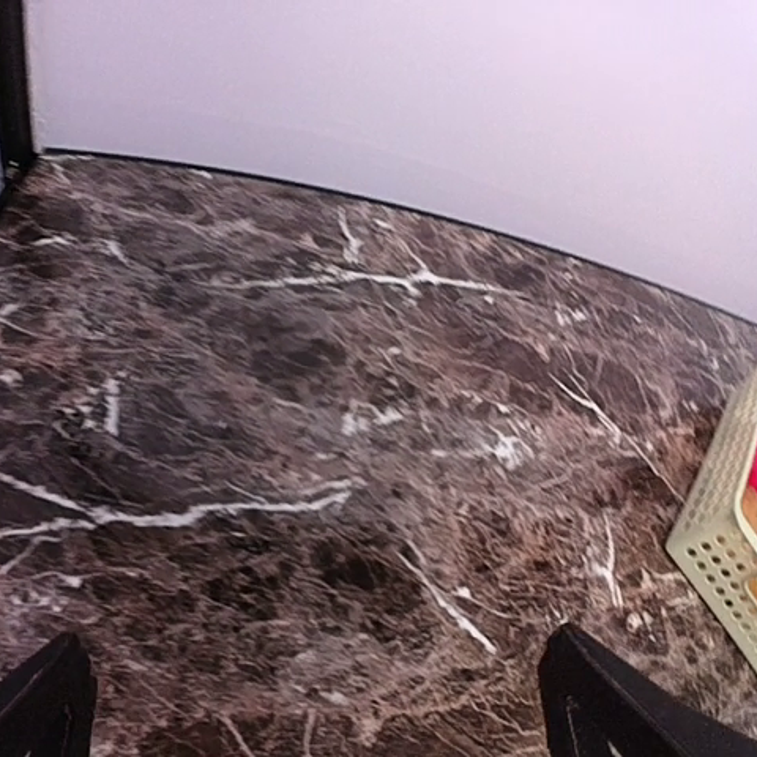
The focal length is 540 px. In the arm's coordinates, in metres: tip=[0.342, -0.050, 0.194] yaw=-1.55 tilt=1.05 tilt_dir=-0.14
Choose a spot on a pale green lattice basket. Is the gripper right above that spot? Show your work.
Pale green lattice basket: at (715, 544)
Going straight down, the gripper lands at: (220, 694)
Offset right in the picture ≈ 0.334 m
Offset up in the picture ≈ 0.065 m
Picture right, in the arm's axes = (cos(yaw), sin(yaw)) = (cos(-1.55), sin(-1.55)) = (0.021, -1.000)
Picture up, in the arm's axes = (-sin(yaw), cos(yaw)) = (1.000, 0.021)
Move = offset right · picture right + offset up · picture up = 0.334 · (0.021, -1.000) + 0.065 · (1.000, 0.021) = (0.072, -0.333) m
New position = tip + move = (0.342, -0.050) + (0.072, -0.333) = (0.414, -0.383) m
Distance to move = √(0.072² + (-0.333)²) = 0.341 m
Lined up (within 0.02 m)? 0.341 ≥ 0.02, so no
